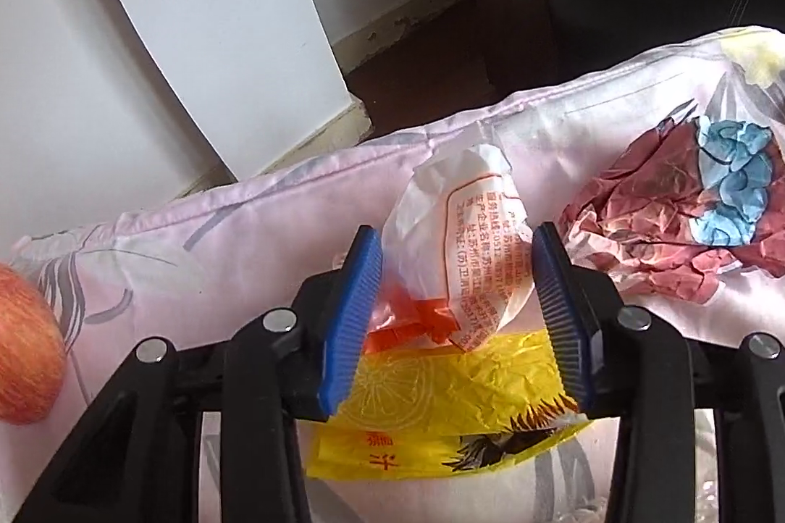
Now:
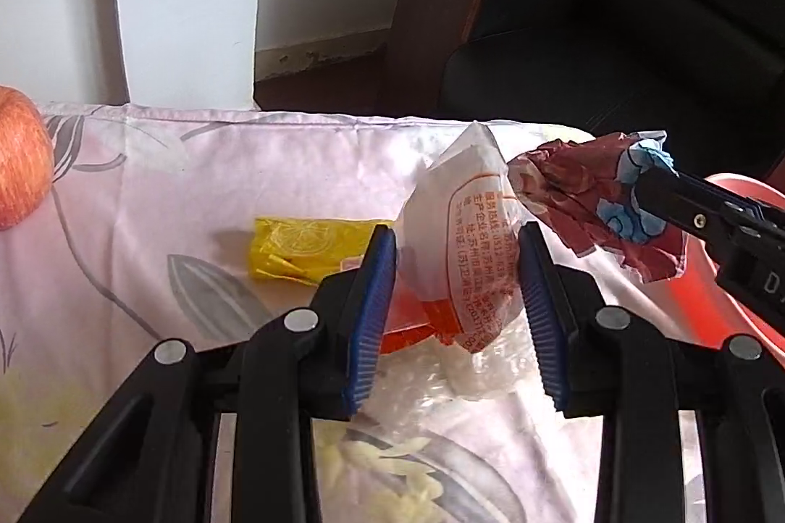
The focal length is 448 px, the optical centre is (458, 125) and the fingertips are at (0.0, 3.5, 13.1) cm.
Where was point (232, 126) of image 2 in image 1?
[245, 206]
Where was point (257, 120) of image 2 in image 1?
[274, 187]
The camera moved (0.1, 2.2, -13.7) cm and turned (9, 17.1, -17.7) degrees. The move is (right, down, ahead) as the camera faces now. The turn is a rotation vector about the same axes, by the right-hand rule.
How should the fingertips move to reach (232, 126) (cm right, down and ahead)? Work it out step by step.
Match in image 1: (245, 206)
Lens distortion: noticeable, but triangulation still works here
Corrected for the turn = (245, 206) rotated by (-9, -17.1, 17.7) degrees = (4, 196)
Disparity in x = 4 − 232 = -228 px
Pixels from centre = 4 − 458 = -454 px
Depth = (focal length × move right − pixels from centre × move ahead) / disparity = (448 × 0.1 − (-454) × (-13.7)) / (-228) = (44.8 − 6219.8) / (-228) = -6175 / (-228) = 27.1 cm
Right of the camera ≈ -15.0 cm
Down from the camera ≈ 0.1 cm
Offset = (right, down, depth) − fingertips = (-15.0, 0.1, 27.1) − (0.0, 3.5, 13.1) = (-15.0, -3.4, 14.0) cm
Between the fingers? no
